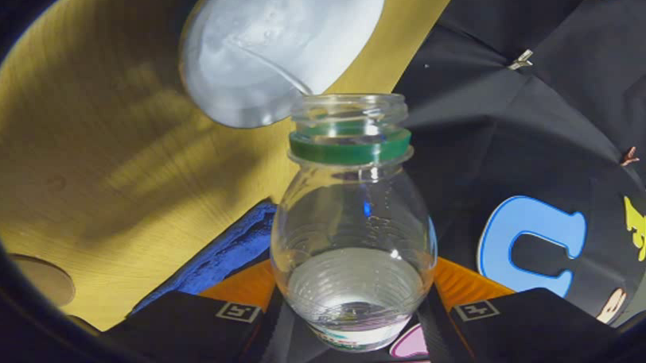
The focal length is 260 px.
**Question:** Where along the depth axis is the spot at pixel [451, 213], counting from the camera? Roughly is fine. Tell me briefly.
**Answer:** 0.44 m from the camera.

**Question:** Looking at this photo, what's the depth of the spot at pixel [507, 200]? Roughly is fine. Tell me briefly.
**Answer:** Maybe 0.42 m.

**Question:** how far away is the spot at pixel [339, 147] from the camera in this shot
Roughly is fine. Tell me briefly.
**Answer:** Roughly 0.07 m from the viewpoint.

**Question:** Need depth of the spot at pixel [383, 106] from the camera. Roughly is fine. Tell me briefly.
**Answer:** Estimated at 0.07 m.

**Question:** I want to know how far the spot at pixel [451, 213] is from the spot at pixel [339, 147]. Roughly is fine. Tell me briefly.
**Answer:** Roughly 0.45 m.

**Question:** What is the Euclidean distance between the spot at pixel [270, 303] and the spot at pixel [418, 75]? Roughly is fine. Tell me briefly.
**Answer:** Estimated: 0.53 m.

